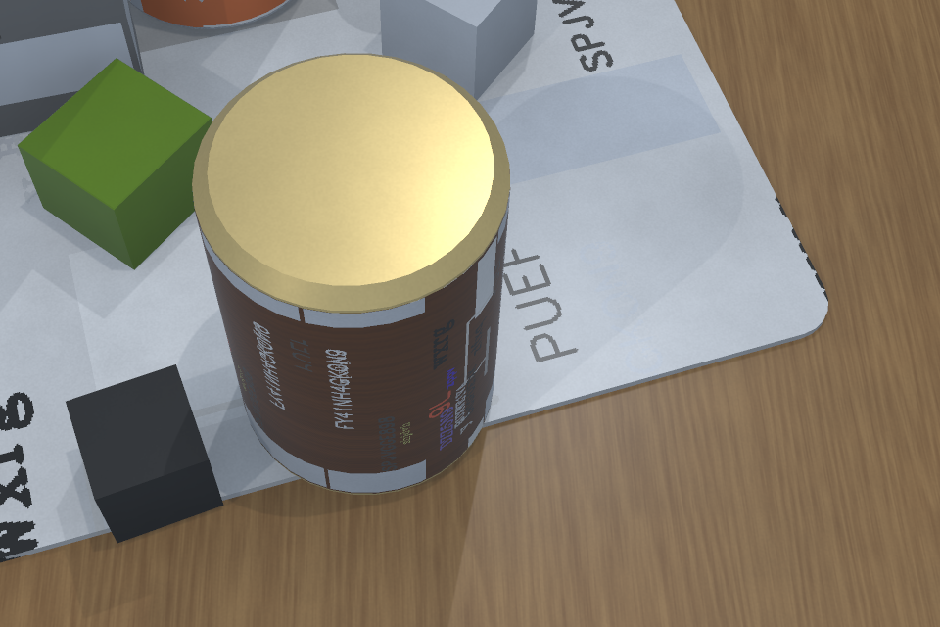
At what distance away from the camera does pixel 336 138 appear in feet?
1.07

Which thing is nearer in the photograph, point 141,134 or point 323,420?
point 323,420

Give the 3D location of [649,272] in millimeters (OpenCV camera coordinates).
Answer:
(57, -13, 440)

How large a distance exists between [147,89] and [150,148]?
0.075 ft

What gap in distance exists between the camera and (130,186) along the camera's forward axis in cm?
41.1

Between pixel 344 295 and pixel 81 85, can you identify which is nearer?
pixel 344 295

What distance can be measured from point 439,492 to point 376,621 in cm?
4.2

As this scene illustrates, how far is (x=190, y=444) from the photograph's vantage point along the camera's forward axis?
0.37m

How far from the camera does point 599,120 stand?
47.0 cm

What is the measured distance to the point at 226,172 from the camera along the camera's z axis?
320mm

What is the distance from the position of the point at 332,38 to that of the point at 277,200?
183 mm

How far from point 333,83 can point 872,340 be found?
7.72 inches

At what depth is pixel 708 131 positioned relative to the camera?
46.9 cm

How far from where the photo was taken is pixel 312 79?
0.34m

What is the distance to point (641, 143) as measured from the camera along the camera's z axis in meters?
0.47

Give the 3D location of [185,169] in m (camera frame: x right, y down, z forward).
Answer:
(-0.087, -0.044, 0.429)

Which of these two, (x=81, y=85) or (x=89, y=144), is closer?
(x=89, y=144)
